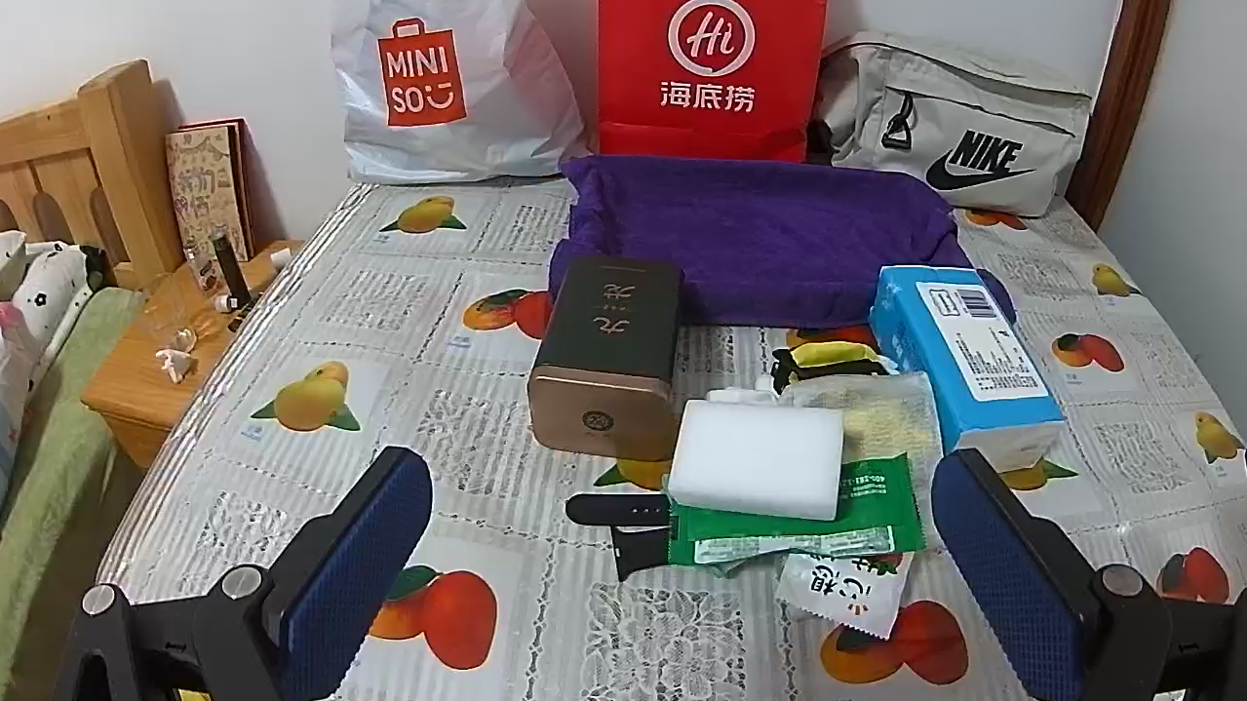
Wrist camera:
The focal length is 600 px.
### Give me the depth of the purple towel.
[A] 56.1 cm
[B] 36.5 cm
A

### how far between the grey Nike pouch @ x=955, y=130 and the white Miniso bag @ x=430, y=34
[A] 84.5 cm
[B] 54.0 cm
[C] 22.0 cm
[D] 34.5 cm
B

### What does the dark box measure across?
[A] 7.6 cm
[B] 4.7 cm
[C] 2.9 cm
[D] 1.8 cm
A

### distance from camera to the white Miniso bag @ x=430, y=34?
[A] 91.8 cm
[B] 23.5 cm
[C] 11.9 cm
[D] 46.5 cm
D

### Which would the camera see as farther away: the blue tissue pack or the white sponge block?
[A] the white sponge block
[B] the blue tissue pack
B

